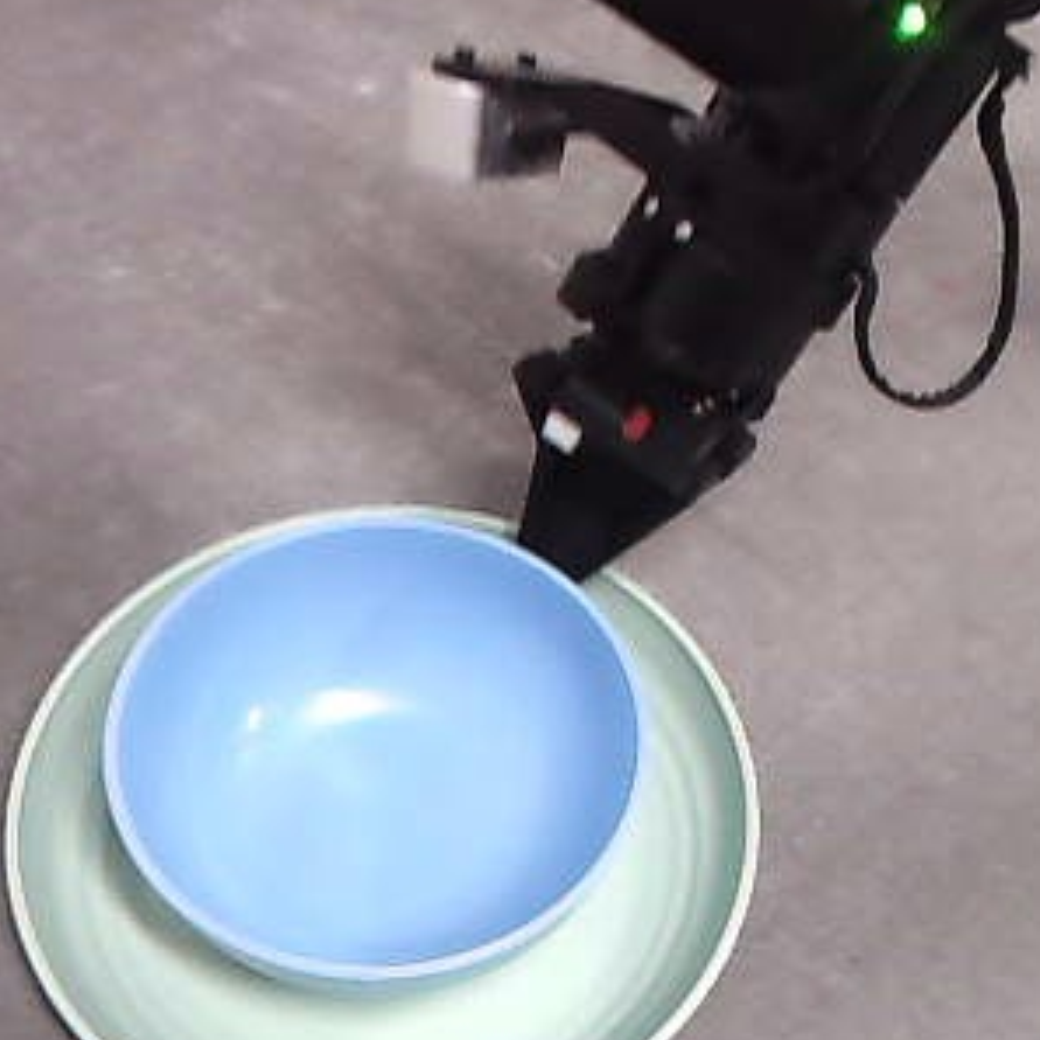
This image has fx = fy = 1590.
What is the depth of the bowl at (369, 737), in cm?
42.7
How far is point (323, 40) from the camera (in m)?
0.715
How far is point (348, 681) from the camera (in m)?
0.477
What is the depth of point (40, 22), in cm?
69.4
